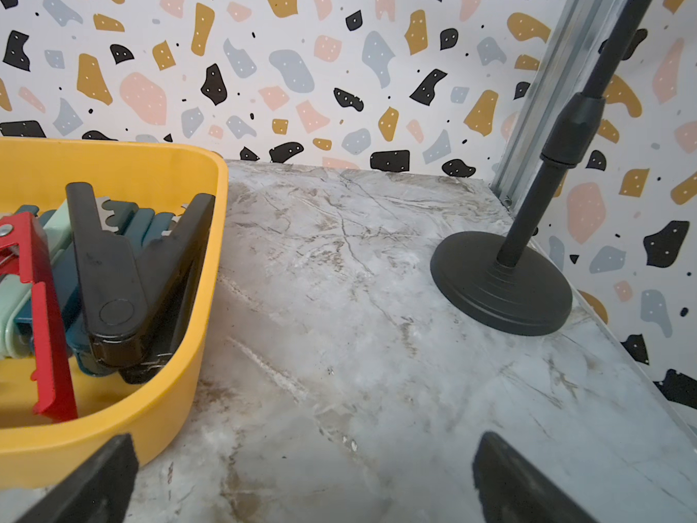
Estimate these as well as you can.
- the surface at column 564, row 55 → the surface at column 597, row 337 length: 29.1cm.
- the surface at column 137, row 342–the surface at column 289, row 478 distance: 10.4cm.
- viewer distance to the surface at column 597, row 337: 30.4cm.
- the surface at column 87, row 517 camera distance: 7.0cm.
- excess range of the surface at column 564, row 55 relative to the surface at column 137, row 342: 24.0cm.
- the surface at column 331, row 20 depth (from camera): 38.4cm.
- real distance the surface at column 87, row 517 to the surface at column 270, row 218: 30.4cm.
